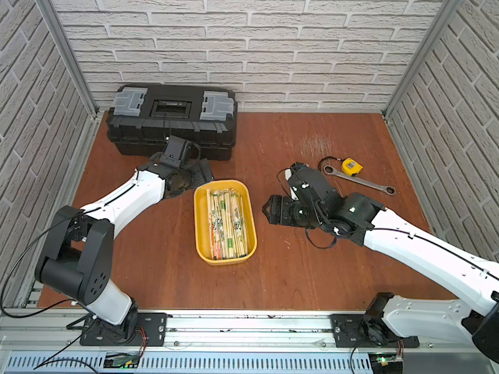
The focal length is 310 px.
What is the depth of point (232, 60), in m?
1.105
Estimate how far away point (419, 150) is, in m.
1.078
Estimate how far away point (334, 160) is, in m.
1.086
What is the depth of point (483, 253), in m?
0.811
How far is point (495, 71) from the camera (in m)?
0.774
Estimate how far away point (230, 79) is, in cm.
116.2
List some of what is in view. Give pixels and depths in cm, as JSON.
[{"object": "silver metal wrench", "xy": [329, 169], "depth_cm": 105.3}]
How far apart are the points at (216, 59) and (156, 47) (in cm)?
20.8
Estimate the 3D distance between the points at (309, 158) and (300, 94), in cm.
27.1
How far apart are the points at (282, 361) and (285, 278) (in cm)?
18.8
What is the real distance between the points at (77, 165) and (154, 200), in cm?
63.2
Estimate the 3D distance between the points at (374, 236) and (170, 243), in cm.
57.7
